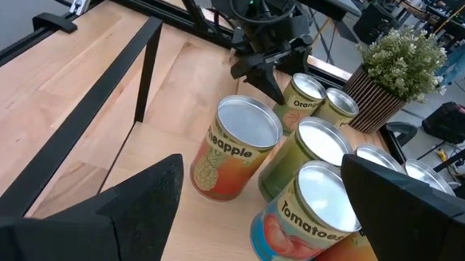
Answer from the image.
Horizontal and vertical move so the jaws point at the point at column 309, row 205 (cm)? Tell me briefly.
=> About 4.3 cm right and 8.0 cm down.
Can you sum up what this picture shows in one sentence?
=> A group of labelled cans stands on a light wooden surface near a potted plant, with dark gripper fingers at the lower edge and a black robotic device behind the cans.
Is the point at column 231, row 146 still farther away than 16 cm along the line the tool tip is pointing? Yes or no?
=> No
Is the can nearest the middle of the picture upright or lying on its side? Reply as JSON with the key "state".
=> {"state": "upright"}
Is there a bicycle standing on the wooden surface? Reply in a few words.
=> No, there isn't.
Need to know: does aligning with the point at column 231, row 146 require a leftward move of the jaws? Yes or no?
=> Yes
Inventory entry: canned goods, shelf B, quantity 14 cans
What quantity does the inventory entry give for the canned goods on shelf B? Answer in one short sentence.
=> The entry lists 14 cans.
